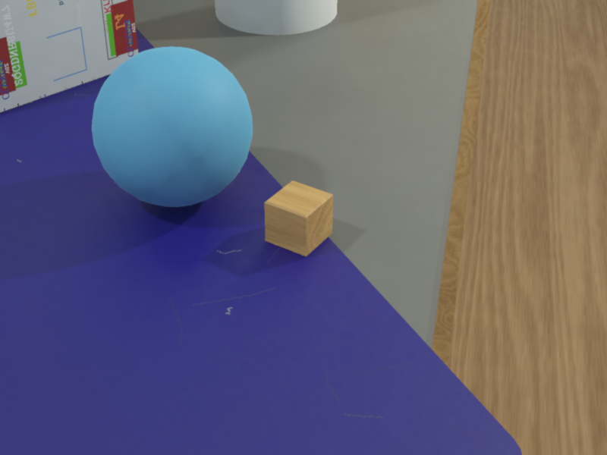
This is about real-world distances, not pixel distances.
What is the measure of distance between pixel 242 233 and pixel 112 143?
64 millimetres

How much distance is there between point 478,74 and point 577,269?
59.1 cm

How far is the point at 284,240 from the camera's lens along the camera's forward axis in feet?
1.270

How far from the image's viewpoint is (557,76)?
2.133 metres

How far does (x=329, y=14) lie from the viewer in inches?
23.03

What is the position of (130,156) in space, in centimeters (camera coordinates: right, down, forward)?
(-6.8, -2.8, 37.7)

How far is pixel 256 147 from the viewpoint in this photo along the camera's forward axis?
18.16 inches

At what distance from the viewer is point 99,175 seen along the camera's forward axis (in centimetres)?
43.7

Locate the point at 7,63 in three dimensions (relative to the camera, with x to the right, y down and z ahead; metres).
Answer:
(-0.146, -0.081, 0.477)

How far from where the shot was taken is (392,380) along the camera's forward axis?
1.072ft

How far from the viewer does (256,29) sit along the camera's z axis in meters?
0.572

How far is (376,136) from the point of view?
471 millimetres

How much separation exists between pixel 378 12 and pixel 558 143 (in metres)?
1.360

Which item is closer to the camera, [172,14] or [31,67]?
[31,67]

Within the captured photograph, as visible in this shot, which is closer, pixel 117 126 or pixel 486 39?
pixel 117 126

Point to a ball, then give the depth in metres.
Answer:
(172, 127), 0.372 metres

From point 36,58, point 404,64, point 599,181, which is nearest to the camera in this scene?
point 36,58

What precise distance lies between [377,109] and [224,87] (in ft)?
0.423
